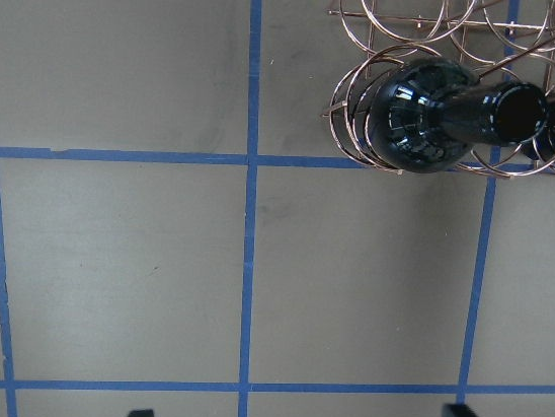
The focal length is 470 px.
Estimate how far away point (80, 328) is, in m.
0.477
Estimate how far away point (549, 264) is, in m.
0.482
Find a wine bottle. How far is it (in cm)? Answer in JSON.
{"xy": [430, 109], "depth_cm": 26.6}
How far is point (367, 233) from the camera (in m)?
0.467
